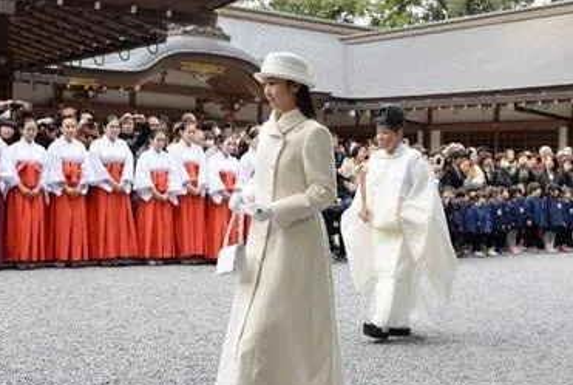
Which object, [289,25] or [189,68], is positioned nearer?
[189,68]

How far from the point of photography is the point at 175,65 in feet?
59.9

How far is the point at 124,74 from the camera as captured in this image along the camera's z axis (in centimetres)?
1807

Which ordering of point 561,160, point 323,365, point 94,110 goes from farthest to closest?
point 94,110
point 561,160
point 323,365

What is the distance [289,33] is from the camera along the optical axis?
88.5ft

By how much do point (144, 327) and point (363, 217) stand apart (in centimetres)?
180

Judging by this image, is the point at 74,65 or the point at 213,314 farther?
the point at 74,65

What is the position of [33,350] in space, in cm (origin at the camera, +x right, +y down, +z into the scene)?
(-151, 94, 542)

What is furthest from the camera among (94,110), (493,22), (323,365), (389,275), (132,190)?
(493,22)

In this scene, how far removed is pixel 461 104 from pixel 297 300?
1771 cm

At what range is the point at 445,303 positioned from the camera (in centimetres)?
816

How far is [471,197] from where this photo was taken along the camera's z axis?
1424cm

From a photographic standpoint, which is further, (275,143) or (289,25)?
(289,25)

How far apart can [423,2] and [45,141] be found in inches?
1131

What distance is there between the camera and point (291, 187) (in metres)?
3.94

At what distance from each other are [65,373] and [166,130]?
6954 millimetres

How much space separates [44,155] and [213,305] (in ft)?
11.4

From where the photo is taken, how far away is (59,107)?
18774 millimetres

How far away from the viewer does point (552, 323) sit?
7.46 metres

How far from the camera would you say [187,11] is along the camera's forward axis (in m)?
11.7

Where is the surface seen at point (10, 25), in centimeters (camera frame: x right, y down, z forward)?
(-410, -247, 1329)

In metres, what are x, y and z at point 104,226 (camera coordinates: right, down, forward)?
(-2.16, 0.40, 10.73)

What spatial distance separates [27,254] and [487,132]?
1444 cm
